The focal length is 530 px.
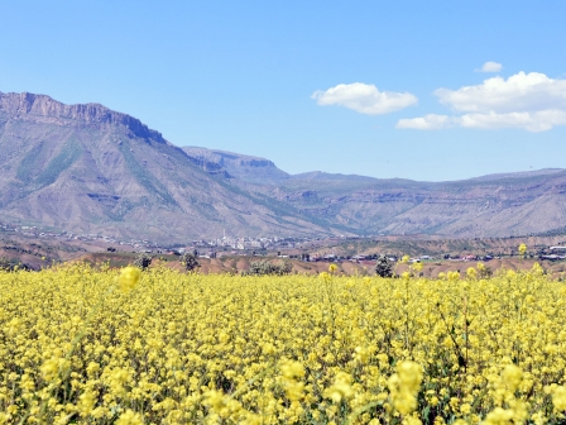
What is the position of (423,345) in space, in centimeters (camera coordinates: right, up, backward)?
(259, -245, -985)

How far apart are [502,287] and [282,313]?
20.3 feet

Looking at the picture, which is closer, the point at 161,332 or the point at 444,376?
the point at 444,376

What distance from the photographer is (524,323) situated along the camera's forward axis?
946cm

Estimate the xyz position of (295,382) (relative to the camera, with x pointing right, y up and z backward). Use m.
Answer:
(0.09, -1.27, -4.01)

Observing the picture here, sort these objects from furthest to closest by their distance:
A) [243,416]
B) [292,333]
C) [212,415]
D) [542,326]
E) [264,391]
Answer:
[292,333] > [542,326] > [264,391] > [243,416] > [212,415]

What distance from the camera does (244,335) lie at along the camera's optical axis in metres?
13.3

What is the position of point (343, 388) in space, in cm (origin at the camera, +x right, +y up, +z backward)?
(41, -122, -370)

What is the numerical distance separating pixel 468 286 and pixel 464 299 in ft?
4.99

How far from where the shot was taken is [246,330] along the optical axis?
1311 cm

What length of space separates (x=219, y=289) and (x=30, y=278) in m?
8.61

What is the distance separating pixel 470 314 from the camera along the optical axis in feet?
38.1

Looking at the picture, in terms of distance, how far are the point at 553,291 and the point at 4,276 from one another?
77.0 feet

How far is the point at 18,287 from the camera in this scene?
20577 millimetres

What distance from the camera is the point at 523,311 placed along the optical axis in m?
11.9

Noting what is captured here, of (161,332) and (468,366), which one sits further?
(161,332)

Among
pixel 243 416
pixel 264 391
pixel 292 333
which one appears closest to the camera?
pixel 243 416

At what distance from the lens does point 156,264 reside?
3018 centimetres

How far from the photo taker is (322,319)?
35.5ft

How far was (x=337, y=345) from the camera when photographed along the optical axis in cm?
914

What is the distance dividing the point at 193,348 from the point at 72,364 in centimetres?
231

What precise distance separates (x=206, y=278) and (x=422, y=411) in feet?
72.6

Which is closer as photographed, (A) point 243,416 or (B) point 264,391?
(A) point 243,416
